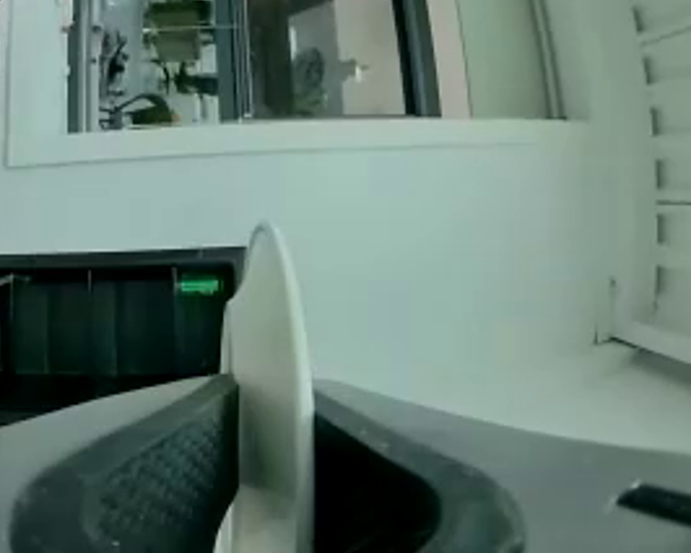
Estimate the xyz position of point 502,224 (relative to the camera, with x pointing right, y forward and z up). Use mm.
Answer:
(599, 1492, 181)

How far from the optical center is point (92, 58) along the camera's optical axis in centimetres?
121.4

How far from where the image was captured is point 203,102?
135.6cm

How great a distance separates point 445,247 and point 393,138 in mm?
428

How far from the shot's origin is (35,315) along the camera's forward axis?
893mm

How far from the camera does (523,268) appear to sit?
1.565 meters

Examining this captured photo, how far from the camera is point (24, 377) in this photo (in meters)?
0.882

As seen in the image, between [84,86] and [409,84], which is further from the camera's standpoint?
[409,84]

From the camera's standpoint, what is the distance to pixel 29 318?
2.915 feet

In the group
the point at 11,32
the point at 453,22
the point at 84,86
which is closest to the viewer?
the point at 11,32

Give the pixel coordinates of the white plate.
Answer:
(263, 390)

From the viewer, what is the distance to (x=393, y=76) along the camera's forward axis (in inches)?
61.68

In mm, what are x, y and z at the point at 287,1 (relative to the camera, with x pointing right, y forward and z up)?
(-198, 1351, 1126)

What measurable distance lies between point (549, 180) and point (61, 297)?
1.779 metres

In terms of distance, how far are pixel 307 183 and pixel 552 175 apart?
1.021m

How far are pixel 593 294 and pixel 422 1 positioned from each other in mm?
1509

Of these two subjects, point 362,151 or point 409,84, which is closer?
point 362,151

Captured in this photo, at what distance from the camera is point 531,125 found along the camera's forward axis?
1463 mm
